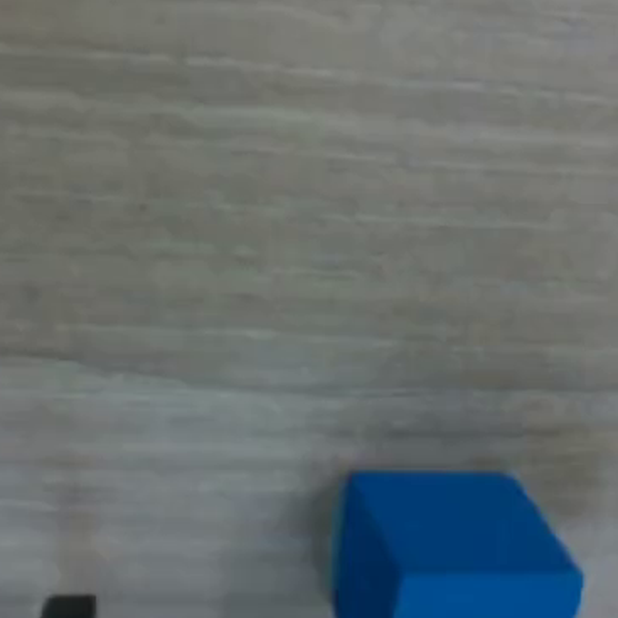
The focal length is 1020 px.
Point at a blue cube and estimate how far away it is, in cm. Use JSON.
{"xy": [455, 576], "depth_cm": 13.4}
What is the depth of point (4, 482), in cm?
15.2
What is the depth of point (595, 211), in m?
0.145
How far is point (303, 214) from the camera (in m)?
0.142
